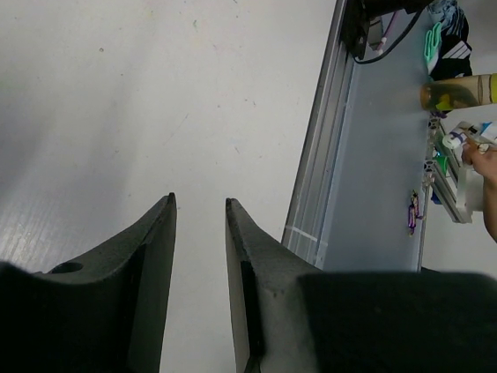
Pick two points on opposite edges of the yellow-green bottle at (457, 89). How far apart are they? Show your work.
True size ≈ 7.1 cm
Edges: (456, 78), (461, 107)
Size in pixels = √((461 − 456)² + (107 − 78)²) = 29 px
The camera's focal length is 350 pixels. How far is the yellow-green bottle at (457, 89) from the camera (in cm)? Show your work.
Depth = focal length × true size / size in pixels = 350 × 7.1 / 29 = 85.7 cm
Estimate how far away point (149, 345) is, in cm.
9.1
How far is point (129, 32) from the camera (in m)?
0.27
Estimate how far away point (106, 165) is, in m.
0.26
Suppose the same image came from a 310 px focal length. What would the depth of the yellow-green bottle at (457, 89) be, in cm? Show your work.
Depth = focal length × true size / size in pixels = 310 × 7.1 / 29 = 75.9 cm
